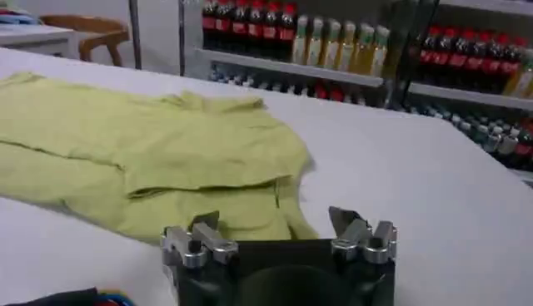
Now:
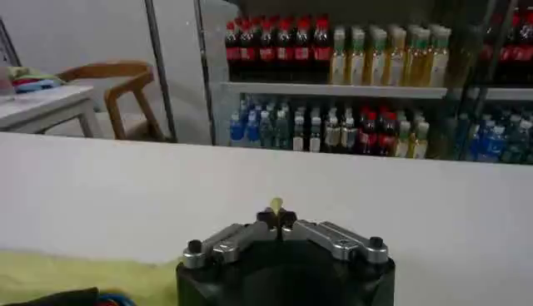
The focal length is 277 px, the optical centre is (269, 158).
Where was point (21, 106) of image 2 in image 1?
[5, 32]
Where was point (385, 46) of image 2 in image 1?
[338, 36]
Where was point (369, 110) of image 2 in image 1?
[321, 90]
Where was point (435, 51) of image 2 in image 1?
[377, 46]
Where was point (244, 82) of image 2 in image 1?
[216, 51]
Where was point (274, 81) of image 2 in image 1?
[243, 54]
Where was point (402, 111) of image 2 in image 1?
[349, 96]
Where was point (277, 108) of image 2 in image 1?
[243, 80]
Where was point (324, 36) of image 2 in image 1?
[289, 20]
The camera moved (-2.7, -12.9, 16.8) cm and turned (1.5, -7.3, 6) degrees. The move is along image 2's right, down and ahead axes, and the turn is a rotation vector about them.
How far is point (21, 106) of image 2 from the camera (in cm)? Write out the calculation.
In image 1: (5, 32)
Lens distortion: small
Corrected for the turn = (5, 32) rotated by (-1.5, 7.3, -6) degrees = (58, 76)
Disparity in x = 58 − 21 = 37 px
Pixels from centre = 58 − 269 = -211 px
Depth = (focal length × move right − pixels from centre × move ahead) ÷ disparity = (277 × (-2.7) − (-211) × 16.8) ÷ 37 = (-747.9 − (-3544.8)) ÷ 37 = 2796.9 ÷ 37 = 75.6 cm
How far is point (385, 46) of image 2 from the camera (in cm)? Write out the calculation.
In image 1: (338, 36)
Lens distortion: small
Corrected for the turn = (338, 36) rotated by (-1.5, 7.3, -6) degrees = (362, 32)
Disparity in x = 362 − 385 = -23 px
Pixels from centre = 362 − 269 = 93 px
Depth = (focal length × move right − pixels from centre × move ahead) ÷ disparity = (277 × (-2.7) − 93 × 16.8) ÷ (-23) = (-747.9 − 1562.4) ÷ (-23) = -2310.3 ÷ (-23) = 100.4 cm
